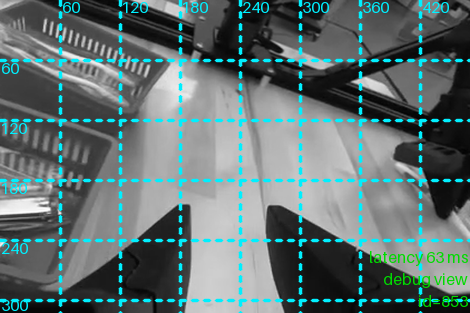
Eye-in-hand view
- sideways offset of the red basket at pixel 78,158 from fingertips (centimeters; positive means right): -9
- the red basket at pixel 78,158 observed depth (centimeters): 25
